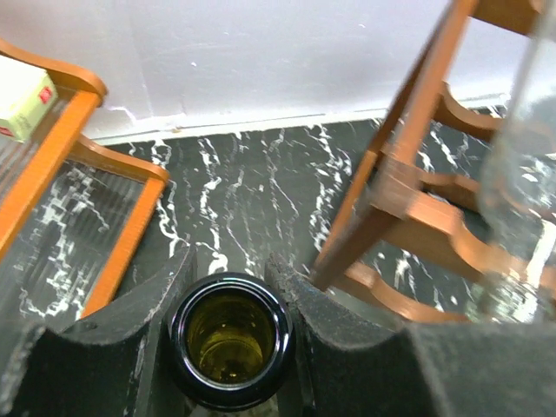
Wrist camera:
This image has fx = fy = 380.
Operator: Is the spot at pixel 379,69 less than 1 meter away from where the picture was taken?
A: No B: Yes
Robot: B: Yes
Operator: Can you tell how far the spot at pixel 350,367 is from the camera?
A: 0.106 meters B: 0.050 meters
Robot: B: 0.050 meters
Operator: Could you figure out which of the spot at pixel 245,80 and the spot at pixel 484,111 is farther away?
A: the spot at pixel 245,80 B: the spot at pixel 484,111
Robot: B: the spot at pixel 484,111
Operator: Who is nearer to the camera, the spot at pixel 130,101 or the spot at pixel 301,313?
A: the spot at pixel 130,101 B: the spot at pixel 301,313
Robot: B: the spot at pixel 301,313
Operator: camera to the spot at pixel 244,68 distance pls
A: 0.451 meters B: 0.653 meters
Robot: A: 0.451 meters
Operator: How much is the distance from the spot at pixel 245,80 to the spot at pixel 301,313?
A: 1.555 meters B: 0.426 meters C: 2.970 meters D: 0.814 meters
Robot: B: 0.426 meters
